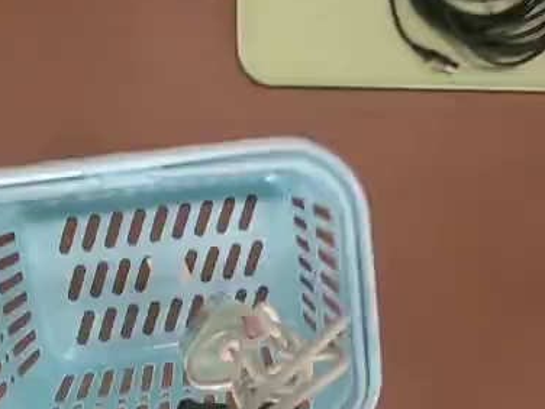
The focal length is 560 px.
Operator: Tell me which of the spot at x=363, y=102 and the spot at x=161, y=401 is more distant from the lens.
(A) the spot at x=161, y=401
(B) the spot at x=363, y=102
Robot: B
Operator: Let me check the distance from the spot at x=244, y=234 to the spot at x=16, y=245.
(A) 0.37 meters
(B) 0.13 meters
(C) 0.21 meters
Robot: C
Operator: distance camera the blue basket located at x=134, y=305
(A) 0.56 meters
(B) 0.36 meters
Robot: A
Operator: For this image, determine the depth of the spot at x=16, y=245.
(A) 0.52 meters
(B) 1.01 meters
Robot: A
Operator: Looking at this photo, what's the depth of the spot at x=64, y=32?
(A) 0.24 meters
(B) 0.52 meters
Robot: B
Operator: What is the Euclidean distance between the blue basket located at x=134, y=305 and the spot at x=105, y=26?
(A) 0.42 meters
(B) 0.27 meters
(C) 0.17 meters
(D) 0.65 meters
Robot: B
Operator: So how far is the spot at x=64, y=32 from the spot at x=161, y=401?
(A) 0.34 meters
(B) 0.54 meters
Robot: A
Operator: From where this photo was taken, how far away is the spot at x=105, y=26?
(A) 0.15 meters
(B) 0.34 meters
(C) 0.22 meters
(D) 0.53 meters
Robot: D
